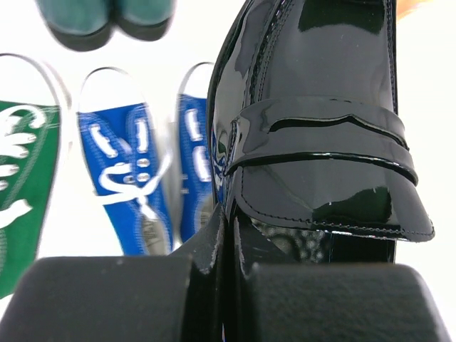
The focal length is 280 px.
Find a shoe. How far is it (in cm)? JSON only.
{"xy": [127, 171], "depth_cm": 30.7}
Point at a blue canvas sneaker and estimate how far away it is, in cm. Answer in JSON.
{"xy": [197, 188], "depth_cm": 32.4}
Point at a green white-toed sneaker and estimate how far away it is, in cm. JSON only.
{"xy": [33, 101], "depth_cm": 28.8}
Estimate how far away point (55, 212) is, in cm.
33.2
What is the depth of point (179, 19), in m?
0.38
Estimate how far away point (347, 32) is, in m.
0.14
